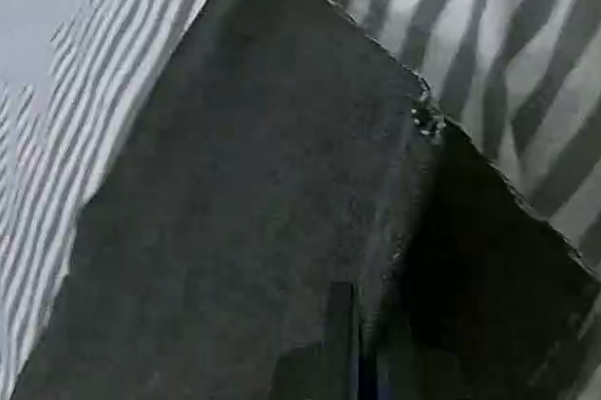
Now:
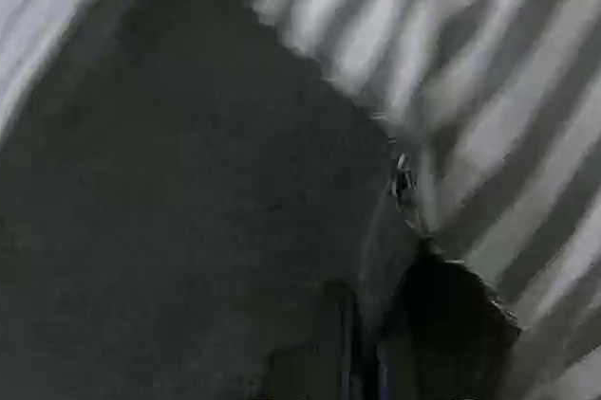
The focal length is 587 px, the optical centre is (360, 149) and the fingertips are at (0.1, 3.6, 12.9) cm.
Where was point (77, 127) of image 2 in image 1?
[182, 135]
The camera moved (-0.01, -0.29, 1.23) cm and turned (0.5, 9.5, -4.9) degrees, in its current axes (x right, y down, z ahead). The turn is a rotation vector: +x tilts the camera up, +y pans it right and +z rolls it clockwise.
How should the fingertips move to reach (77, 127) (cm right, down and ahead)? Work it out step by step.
Same point in image 1: (182, 135)
Lens distortion: too large to triangulate
Depth by eye ≈ 16.1 cm
Right of the camera ≈ -8.5 cm
Down from the camera ≈ -0.7 cm
Offset = (right, down, depth) - fingertips = (-8.5, -0.7, 16.1) - (0.1, 3.6, 12.9) = (-8.6, -4.3, 3.2) cm
Would the fingertips close on that exact spot? no
